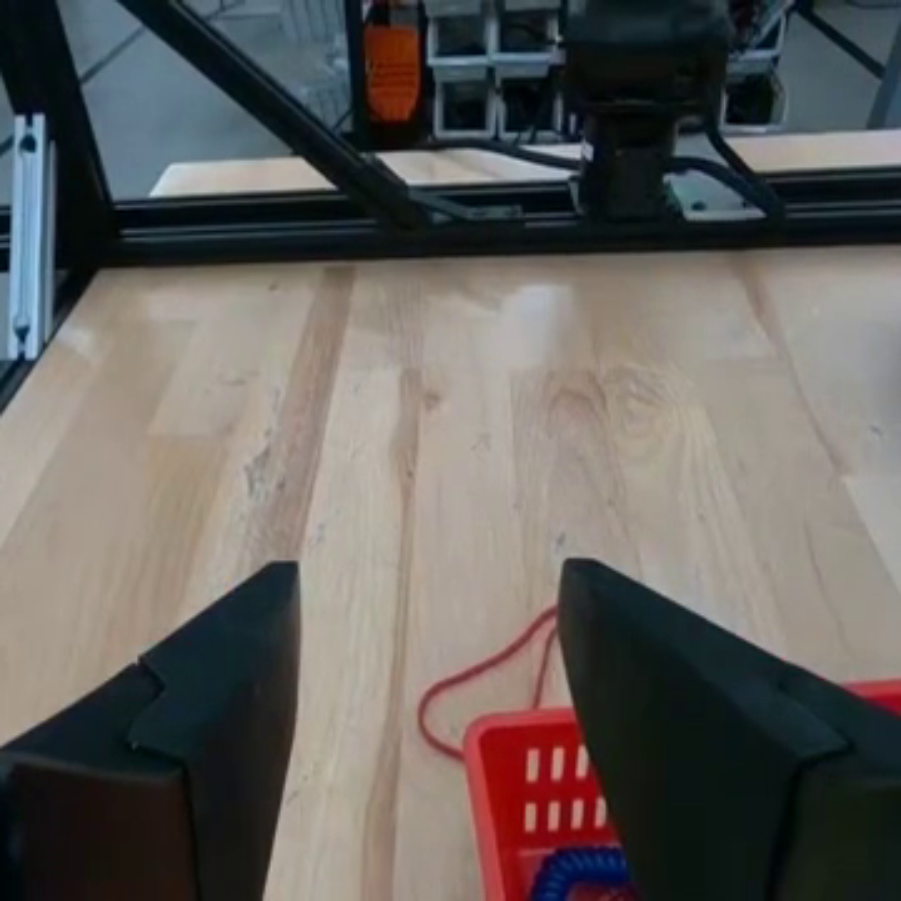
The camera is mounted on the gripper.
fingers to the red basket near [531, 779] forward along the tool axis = 88 millimetres
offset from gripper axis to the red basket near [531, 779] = 41 millimetres to the right, then 112 millimetres down
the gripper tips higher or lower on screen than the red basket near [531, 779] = higher
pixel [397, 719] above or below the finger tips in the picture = below
